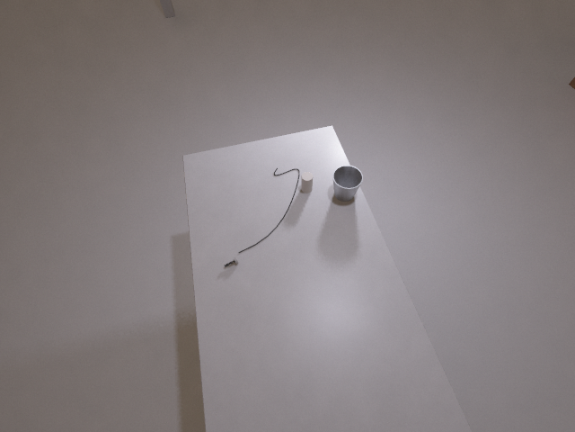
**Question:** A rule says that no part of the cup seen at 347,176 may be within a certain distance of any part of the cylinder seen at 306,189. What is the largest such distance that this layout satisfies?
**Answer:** 5.8 cm

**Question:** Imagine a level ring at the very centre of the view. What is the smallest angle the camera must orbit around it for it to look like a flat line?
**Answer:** 59 deg

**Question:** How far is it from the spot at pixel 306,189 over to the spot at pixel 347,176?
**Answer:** 12.5 cm

